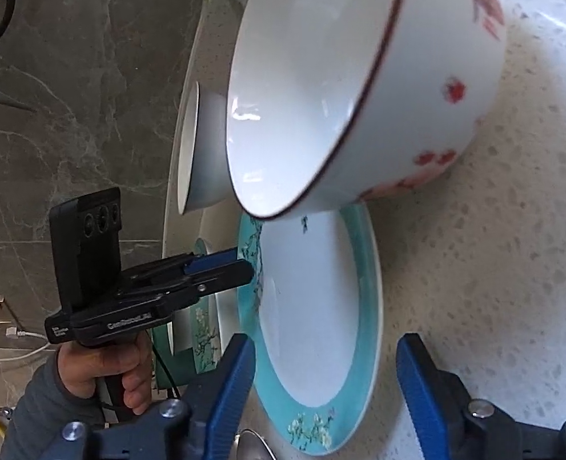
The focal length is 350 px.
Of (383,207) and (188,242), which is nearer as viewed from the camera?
(383,207)

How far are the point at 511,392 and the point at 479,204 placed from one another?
0.192 feet

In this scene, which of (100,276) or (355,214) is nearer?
(355,214)

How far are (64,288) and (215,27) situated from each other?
29.4 cm

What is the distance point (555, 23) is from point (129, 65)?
0.402 metres

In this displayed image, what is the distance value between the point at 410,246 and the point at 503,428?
0.253 ft

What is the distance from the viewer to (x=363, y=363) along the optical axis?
131 millimetres

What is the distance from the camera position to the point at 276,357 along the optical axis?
0.761 ft

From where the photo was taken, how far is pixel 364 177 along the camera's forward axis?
69mm

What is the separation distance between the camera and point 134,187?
0.484 meters

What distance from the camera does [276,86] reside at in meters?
0.132

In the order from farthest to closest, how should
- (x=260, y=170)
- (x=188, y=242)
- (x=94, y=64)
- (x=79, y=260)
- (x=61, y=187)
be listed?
(x=188, y=242), (x=61, y=187), (x=94, y=64), (x=79, y=260), (x=260, y=170)

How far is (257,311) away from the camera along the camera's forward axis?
26.7 centimetres

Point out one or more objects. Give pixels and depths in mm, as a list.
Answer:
- red-flowered bowl (352,45): 121 mm

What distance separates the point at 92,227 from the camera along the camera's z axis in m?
0.256

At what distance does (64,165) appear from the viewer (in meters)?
0.415

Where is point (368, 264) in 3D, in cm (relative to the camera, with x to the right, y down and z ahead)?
(3.2, 1.3, 13.0)

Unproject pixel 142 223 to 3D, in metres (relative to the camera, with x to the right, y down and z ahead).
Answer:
(-0.232, -0.012, 0.544)
